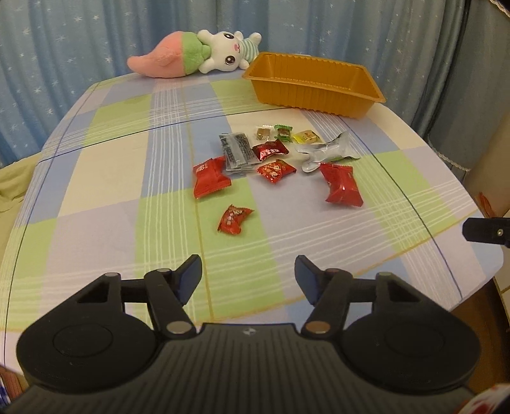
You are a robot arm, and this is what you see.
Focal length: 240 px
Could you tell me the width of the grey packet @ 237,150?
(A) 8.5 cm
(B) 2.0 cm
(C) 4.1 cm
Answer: (C)
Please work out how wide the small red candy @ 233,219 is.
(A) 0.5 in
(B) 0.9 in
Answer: (B)
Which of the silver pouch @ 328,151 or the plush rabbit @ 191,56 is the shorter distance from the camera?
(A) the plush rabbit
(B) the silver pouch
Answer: (B)
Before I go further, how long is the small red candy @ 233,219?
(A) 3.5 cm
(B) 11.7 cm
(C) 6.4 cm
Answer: (A)
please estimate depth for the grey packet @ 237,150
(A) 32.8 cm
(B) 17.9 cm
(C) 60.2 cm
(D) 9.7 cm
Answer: (A)
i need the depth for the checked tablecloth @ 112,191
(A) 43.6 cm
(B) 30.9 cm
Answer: (B)
